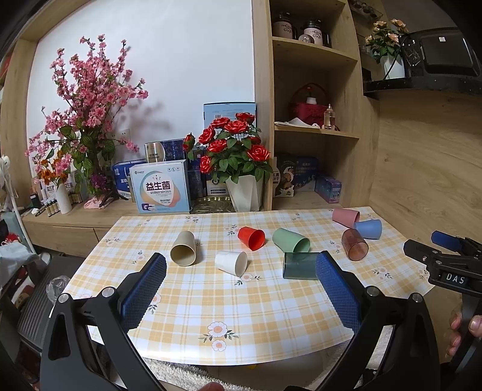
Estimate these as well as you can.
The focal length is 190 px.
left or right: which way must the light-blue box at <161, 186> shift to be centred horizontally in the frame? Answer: right
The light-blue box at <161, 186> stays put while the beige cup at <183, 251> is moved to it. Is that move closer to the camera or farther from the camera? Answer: farther
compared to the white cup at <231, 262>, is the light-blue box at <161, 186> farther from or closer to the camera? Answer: farther
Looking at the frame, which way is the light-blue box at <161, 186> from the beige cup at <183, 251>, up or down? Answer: up
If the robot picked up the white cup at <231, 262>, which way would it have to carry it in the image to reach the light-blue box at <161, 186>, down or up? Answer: up
